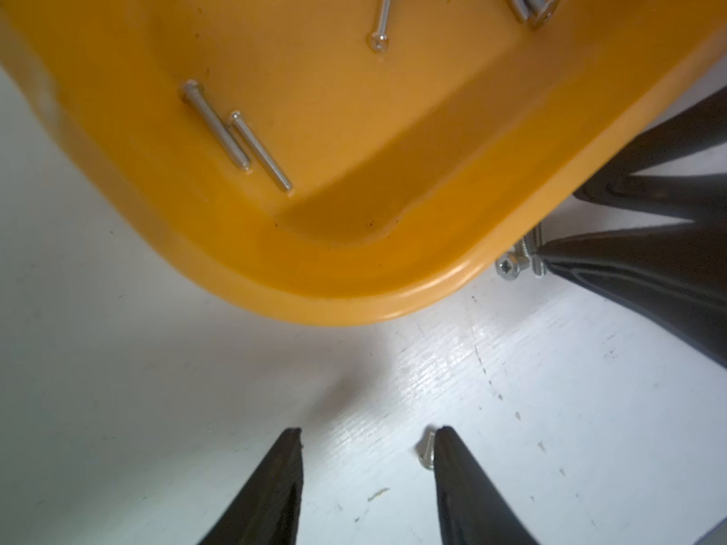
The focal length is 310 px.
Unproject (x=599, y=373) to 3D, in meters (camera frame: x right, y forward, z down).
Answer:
(0.111, 0.141, 0.045)

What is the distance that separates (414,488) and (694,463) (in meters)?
0.14

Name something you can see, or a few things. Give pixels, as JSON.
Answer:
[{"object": "short screw", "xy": [426, 453]}]

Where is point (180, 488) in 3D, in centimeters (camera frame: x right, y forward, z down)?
(-7.5, 12.8, 8.3)

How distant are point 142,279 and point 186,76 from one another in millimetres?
75

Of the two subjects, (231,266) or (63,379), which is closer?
(231,266)

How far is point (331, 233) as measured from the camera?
0.410 ft

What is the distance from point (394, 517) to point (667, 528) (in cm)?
13.9

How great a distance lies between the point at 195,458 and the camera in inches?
5.02

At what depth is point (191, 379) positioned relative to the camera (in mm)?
126

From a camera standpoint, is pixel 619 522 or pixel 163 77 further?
pixel 619 522

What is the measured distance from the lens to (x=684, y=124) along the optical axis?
0.10 m

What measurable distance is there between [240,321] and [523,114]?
14.5 cm

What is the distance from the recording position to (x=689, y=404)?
146mm

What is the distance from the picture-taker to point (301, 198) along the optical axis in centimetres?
12.4

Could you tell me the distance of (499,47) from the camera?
127 millimetres

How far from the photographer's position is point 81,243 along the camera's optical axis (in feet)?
0.40

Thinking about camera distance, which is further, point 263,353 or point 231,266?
point 263,353
